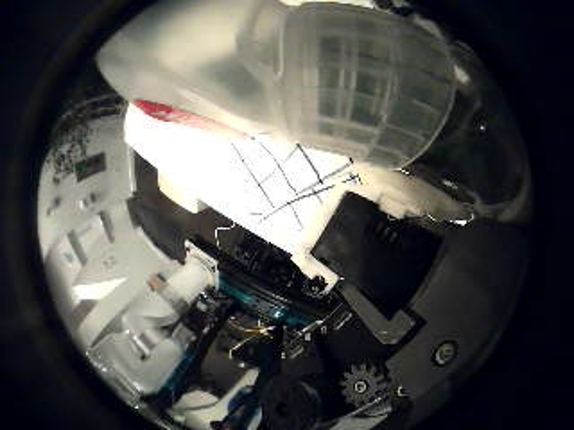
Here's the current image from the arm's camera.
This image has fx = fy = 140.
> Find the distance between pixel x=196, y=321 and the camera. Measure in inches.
Roughly 15 inches from the viewpoint.
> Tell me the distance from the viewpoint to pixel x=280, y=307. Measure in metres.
It's 0.35 metres away.
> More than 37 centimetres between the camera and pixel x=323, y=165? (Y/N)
N
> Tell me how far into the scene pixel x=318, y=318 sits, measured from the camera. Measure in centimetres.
Maybe 33 centimetres.
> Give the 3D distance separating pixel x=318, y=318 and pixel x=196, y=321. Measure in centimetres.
roughly 48 centimetres
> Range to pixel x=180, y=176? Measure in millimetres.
Around 374 millimetres.
